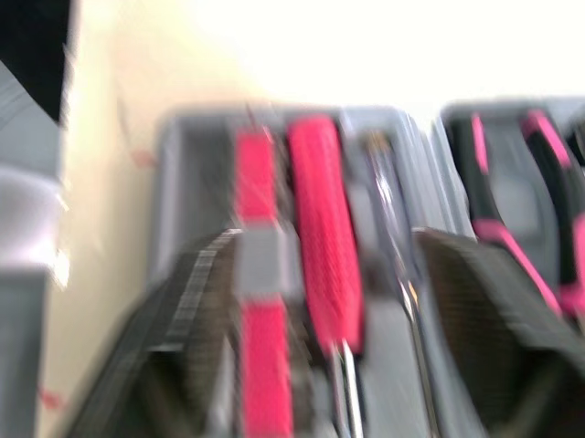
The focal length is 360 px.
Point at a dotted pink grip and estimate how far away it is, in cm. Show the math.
Position in the image: (327, 244)
Edge pixels: (312, 116), (339, 341)
Apparent span = sqrt((339 - 312)**2 + (341 - 116)**2) = 227 px
Actual span ~ 9.6 cm
Depth = focal length * actual span / apparent span = 360 * 9.6 / 227 = 15.2 cm
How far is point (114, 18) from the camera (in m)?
0.21
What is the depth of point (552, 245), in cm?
14.8
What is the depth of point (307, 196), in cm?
14.7
